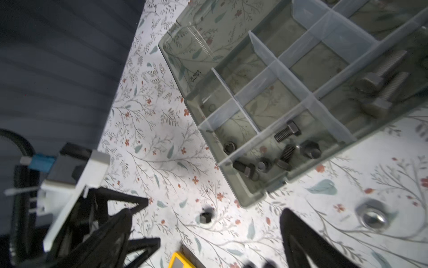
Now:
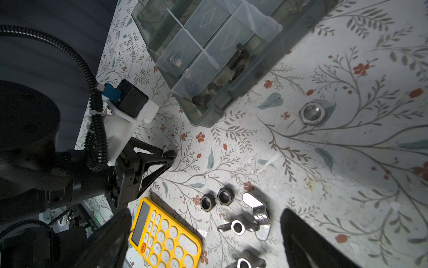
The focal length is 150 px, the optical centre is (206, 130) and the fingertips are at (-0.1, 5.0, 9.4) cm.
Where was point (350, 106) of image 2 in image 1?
[415, 219]
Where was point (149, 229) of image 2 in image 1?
out of view
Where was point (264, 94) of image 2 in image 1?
[315, 178]
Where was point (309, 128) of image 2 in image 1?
[365, 228]
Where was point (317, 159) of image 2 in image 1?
[374, 264]
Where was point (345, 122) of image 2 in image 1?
[408, 234]
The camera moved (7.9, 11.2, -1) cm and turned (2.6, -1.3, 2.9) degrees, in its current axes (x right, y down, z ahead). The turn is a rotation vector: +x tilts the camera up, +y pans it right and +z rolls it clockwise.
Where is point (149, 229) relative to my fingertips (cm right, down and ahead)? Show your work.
Match in image 1: out of view, so can't triangulate
Depth by eye ≈ 26.2 cm
Right of the camera ≈ -9.8 cm
Down from the camera ≈ 16.1 cm
From the fingertips = (right, down, depth) - fingertips = (-9.8, 16.1, 26.2) - (-0.1, 5.0, 9.4) = (-9.7, 11.1, 16.8) cm
Is that point where the fingertips would close? no
